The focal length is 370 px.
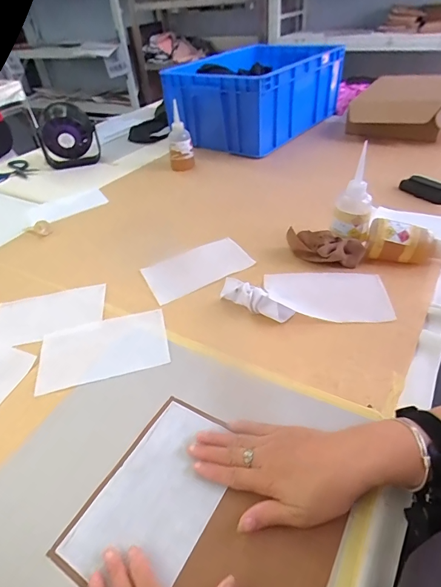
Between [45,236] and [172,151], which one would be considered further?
[172,151]

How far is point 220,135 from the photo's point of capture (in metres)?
1.038

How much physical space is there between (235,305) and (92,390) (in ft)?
0.747

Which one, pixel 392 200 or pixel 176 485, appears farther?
pixel 392 200

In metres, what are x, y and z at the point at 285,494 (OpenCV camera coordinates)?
(0.058, 0.181, 0.330)

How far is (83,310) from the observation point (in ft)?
1.926

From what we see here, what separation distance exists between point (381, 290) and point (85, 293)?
0.472 m

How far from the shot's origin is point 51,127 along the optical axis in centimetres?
95.6

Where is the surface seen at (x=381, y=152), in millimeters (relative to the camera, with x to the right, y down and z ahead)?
(454, -400, 1040)

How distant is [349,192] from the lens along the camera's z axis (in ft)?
1.978

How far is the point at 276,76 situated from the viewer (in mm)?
900

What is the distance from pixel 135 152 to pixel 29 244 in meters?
0.437

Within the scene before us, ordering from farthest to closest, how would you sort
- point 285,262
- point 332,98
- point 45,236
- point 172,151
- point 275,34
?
point 275,34 > point 332,98 > point 172,151 > point 45,236 > point 285,262

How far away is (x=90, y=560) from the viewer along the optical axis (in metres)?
0.330

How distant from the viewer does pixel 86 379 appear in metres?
0.480

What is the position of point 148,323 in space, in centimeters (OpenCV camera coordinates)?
(-10.7, 4.5, 54.7)

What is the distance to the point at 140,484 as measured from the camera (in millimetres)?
379

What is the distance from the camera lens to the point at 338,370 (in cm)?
46.3

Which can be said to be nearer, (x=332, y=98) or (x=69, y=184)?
(x=69, y=184)

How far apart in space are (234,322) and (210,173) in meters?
0.578

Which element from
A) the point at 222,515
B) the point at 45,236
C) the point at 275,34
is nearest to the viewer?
the point at 222,515

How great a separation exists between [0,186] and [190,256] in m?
0.645

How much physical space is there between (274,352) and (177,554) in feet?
0.808
